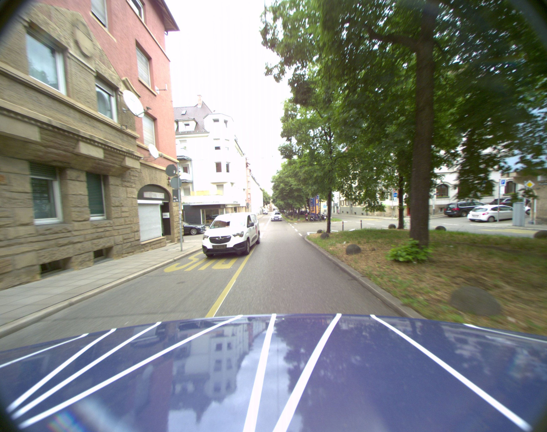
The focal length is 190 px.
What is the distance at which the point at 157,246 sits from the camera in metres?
10.4

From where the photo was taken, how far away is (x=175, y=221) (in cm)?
1223

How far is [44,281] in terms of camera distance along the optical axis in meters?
5.55

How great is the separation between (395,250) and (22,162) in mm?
10901

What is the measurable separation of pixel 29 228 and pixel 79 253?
1.51m

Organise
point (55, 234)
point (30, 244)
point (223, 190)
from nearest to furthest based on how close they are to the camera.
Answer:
point (30, 244)
point (55, 234)
point (223, 190)

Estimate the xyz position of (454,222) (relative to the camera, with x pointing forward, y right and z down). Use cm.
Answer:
(1971, 1850, 41)

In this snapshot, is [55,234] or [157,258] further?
[157,258]

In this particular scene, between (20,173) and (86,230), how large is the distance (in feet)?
7.45

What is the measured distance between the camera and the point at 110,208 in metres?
7.48

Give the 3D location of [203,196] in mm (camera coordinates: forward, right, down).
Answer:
(25783, -9517, -2841)

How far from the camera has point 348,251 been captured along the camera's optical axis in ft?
24.5

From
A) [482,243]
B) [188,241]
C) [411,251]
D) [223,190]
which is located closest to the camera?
[411,251]

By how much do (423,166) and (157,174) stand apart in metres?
11.8

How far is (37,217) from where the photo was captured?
225 inches

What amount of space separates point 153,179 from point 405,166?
452 inches

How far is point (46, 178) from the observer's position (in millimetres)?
5643

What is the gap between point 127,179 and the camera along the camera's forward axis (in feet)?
27.8

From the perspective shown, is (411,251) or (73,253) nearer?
(411,251)

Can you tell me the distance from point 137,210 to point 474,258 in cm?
1258

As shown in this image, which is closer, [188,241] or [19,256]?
[19,256]

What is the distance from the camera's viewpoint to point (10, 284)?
4577mm

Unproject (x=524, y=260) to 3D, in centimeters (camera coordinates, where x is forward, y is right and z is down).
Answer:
(479, 622, 105)
